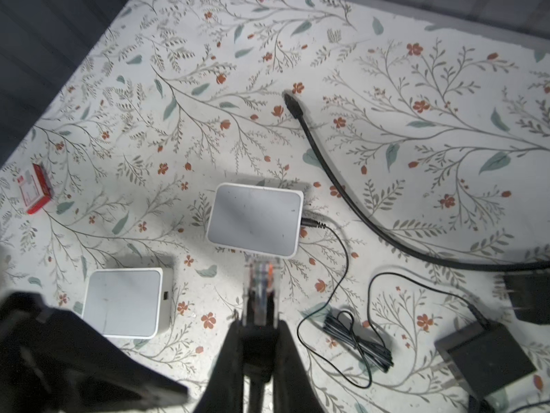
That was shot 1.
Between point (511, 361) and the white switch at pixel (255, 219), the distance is 23.3 centimeters.
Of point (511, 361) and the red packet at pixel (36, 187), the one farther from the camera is the red packet at pixel (36, 187).
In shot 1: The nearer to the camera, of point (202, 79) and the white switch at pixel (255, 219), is the white switch at pixel (255, 219).
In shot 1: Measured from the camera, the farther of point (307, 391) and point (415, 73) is point (415, 73).
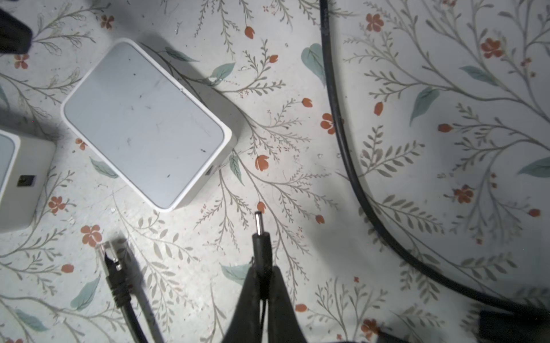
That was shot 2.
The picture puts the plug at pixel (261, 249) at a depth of 8.4 centimeters.
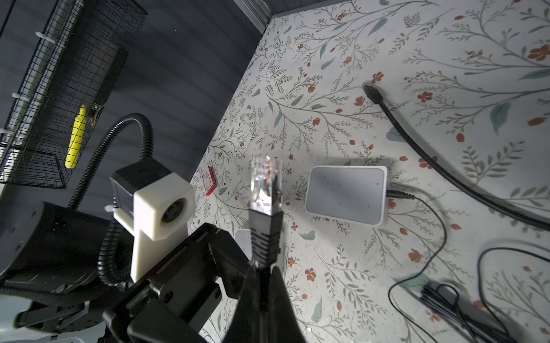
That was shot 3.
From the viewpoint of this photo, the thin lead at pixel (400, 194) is 21.8 centimeters away.
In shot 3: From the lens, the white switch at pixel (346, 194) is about 25.4 centimeters away.
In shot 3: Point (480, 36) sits 22.3 centimeters from the camera.
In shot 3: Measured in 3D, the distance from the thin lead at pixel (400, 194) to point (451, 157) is 6.4 centimeters.
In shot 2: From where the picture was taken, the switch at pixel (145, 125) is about 13.1 centimeters away.
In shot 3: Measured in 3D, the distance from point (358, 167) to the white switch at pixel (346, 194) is 3.7 centimeters.
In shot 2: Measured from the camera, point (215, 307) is 14.2 centimeters away.
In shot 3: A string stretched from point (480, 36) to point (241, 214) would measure 42.3 centimeters.
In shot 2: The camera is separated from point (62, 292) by 14.6 centimeters.
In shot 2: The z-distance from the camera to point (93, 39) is 15.6 centimeters.
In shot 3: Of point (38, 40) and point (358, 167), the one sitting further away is point (38, 40).
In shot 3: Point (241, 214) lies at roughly 41.1 centimeters from the camera.
